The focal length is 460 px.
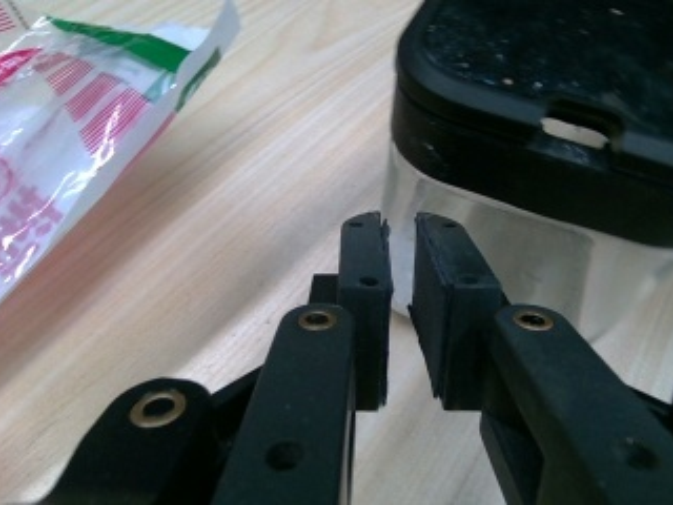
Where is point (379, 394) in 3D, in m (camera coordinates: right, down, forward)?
(0.008, 0.026, 0.082)

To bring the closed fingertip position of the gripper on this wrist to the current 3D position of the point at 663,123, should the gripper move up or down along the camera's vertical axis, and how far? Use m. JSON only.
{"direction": "up", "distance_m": 0.024}

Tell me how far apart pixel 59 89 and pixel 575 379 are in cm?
15.1

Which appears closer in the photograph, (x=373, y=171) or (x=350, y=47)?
(x=373, y=171)

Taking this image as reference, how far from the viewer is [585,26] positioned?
91 mm

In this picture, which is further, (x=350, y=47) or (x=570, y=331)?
(x=350, y=47)

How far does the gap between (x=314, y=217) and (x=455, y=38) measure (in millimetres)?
98

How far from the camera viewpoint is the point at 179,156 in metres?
0.194

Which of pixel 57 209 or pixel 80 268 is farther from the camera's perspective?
pixel 80 268

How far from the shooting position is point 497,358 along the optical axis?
0.071 meters

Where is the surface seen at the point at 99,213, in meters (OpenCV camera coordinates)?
(-0.088, -0.015, 0.176)

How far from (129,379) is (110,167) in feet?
0.205

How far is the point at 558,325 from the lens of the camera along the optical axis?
70 millimetres

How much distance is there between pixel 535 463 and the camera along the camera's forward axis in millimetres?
64

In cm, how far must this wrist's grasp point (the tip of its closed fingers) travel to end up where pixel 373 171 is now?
8.7

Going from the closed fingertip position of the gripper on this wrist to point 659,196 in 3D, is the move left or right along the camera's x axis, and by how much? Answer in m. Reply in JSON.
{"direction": "right", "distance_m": 0.039}

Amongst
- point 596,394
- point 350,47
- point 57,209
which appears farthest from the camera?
point 350,47

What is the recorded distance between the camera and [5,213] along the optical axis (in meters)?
0.121

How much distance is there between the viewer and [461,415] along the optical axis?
133mm

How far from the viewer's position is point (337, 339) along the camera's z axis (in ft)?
0.225

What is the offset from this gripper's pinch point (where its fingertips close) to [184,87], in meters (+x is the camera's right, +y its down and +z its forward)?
(-0.058, -0.046, 0.014)

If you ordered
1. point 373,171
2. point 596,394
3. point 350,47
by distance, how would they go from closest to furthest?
point 596,394 < point 373,171 < point 350,47

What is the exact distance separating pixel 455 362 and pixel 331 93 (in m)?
0.173

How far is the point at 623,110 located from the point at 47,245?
0.434ft

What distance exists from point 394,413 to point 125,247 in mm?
110

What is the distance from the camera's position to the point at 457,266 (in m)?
0.081

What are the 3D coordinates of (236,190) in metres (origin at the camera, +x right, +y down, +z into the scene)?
(-0.039, -0.024, 0.184)
